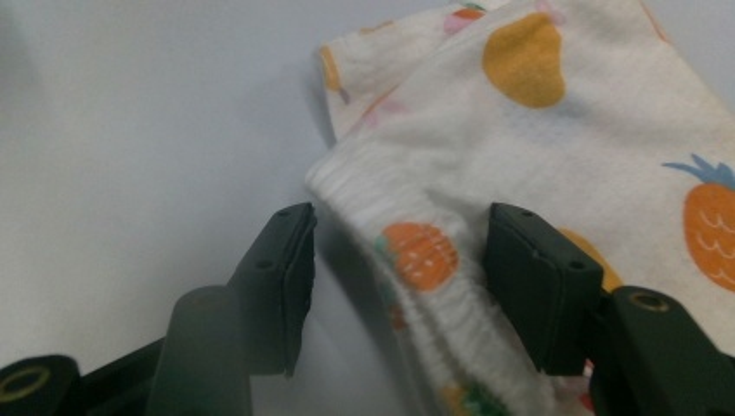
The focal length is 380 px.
Question: Does point (486, 231) lie farther from the camera than point (28, 174)? Answer yes or no.
Answer: no

Question: Is distance camera to point (330, 33) smaller than 24 centimetres? Answer yes or no.
Answer: yes

Question: Point (676, 177) closer than point (404, 214)? Answer yes or no.
Answer: no

Question: Find the distance between point (309, 312) and the camera. I need it in cm.
Answer: 10.4 centimetres

